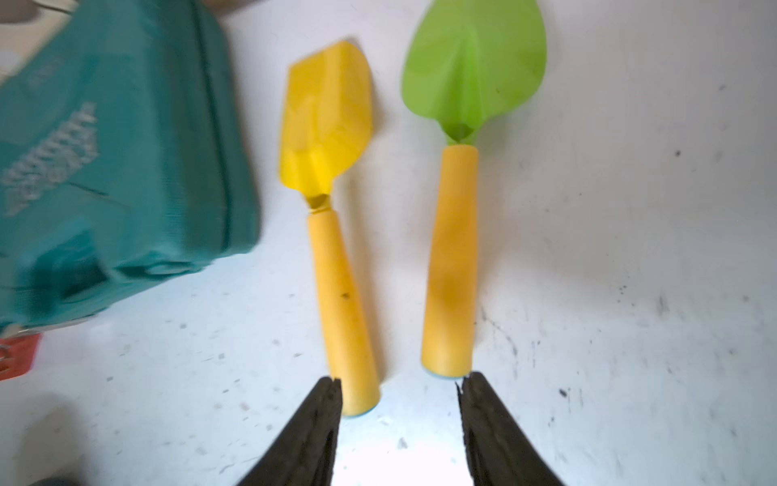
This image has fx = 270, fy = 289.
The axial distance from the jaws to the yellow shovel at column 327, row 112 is 10.0 cm.
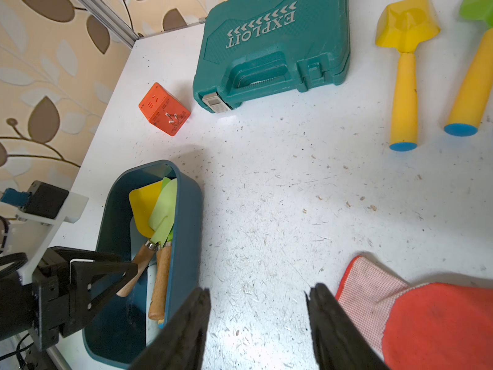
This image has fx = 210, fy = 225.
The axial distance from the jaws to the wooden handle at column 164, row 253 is 16.2 cm.
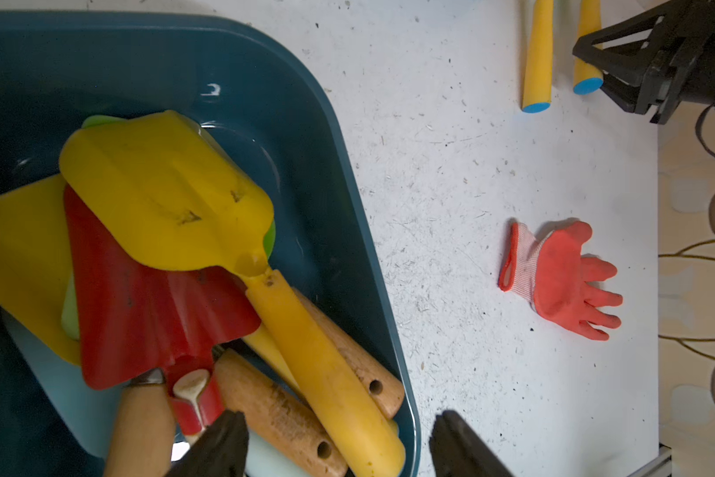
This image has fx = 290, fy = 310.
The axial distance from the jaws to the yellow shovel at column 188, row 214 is 5.6 cm.
